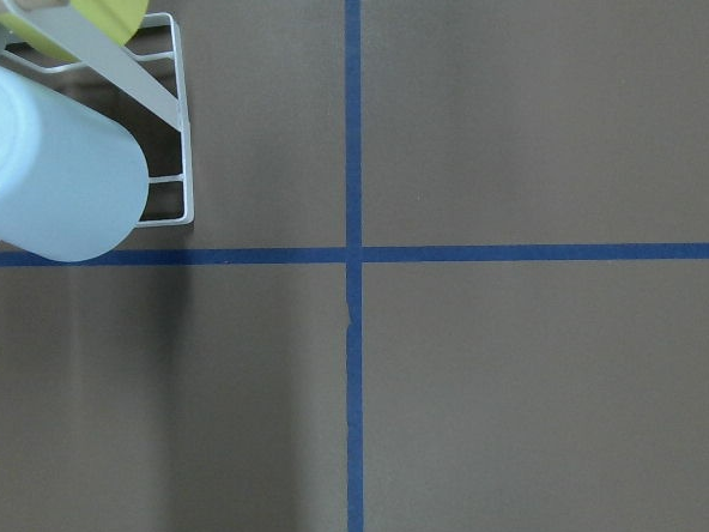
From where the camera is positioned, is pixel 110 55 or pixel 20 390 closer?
pixel 110 55

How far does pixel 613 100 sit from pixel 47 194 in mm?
322

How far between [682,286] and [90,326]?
0.372m

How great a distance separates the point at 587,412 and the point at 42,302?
13.76 inches

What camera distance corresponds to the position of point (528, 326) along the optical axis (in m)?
0.346

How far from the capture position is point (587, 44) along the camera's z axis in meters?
0.348

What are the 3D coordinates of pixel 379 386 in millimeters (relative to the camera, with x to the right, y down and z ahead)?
(15, 75, 347)

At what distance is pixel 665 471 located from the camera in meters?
0.342

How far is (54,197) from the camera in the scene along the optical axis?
0.215m

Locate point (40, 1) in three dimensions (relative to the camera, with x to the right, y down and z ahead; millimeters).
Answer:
(-105, -88, 182)

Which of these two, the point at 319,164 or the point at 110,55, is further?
the point at 319,164

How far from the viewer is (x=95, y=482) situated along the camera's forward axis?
0.350m

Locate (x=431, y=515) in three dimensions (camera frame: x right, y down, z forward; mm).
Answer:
(48, 154, 345)

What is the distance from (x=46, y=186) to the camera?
208mm

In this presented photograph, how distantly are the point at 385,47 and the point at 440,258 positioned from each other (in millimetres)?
139

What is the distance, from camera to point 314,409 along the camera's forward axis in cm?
34.8

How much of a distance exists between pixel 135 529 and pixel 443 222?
0.896 feet

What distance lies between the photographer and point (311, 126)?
351 mm

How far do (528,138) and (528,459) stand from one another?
0.655 ft

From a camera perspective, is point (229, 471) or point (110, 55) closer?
point (110, 55)

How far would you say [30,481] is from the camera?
13.80 inches
